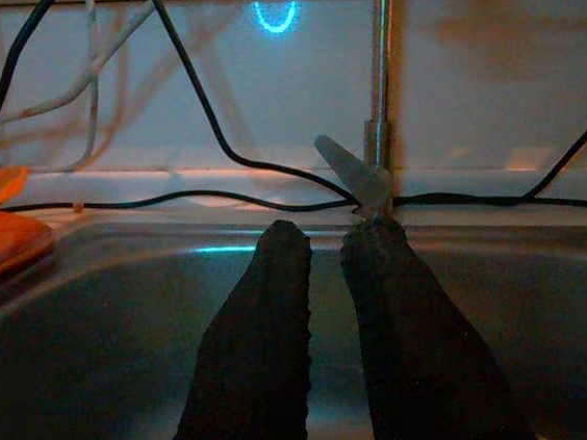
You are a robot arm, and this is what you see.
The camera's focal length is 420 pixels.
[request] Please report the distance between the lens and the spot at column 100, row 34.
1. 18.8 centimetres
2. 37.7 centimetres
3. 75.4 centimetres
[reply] 2
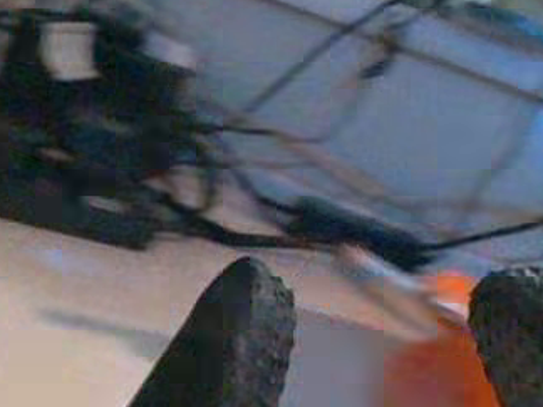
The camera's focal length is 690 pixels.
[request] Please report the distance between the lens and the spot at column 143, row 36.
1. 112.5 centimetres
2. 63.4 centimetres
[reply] 2
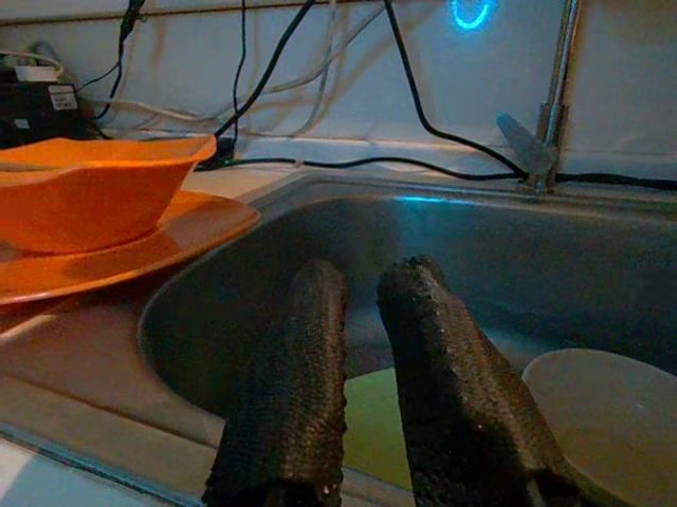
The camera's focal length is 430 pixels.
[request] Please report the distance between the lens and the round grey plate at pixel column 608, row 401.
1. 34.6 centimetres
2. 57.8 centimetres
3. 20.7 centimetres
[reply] 1
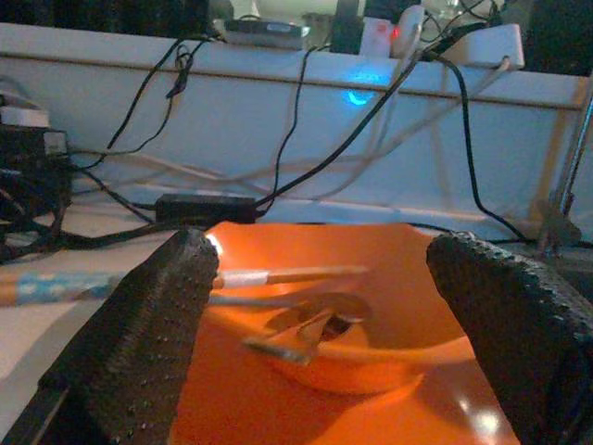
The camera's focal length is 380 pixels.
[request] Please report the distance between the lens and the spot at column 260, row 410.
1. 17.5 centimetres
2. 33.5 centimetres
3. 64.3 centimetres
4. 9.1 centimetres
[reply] 1
